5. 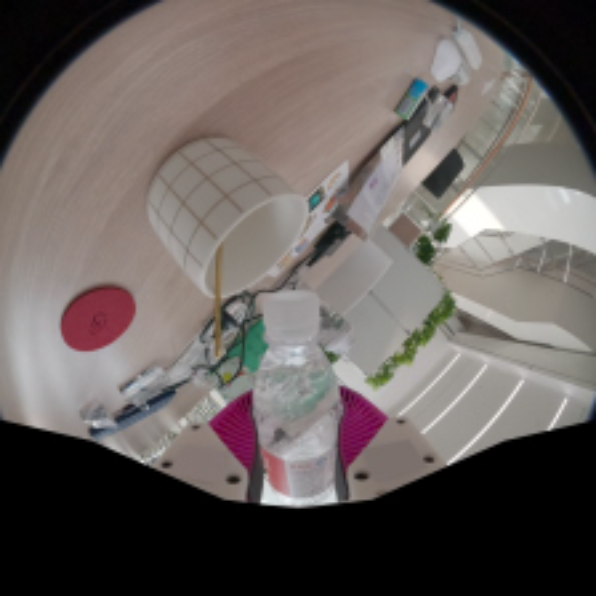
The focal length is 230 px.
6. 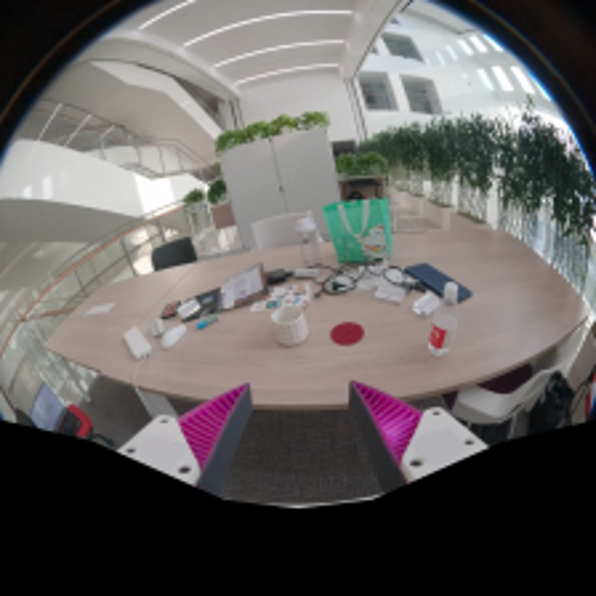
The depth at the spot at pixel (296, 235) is 142 centimeters.
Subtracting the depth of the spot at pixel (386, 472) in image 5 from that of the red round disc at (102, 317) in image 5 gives 9 centimeters.
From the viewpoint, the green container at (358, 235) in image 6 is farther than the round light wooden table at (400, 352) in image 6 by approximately 38 centimeters.
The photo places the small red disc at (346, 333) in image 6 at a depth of 60 centimeters.
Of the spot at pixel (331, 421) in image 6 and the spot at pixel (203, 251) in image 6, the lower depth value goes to the spot at pixel (331, 421) in image 6.
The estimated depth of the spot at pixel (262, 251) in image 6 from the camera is 133 centimeters.
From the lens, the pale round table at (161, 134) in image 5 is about 9 centimeters away.
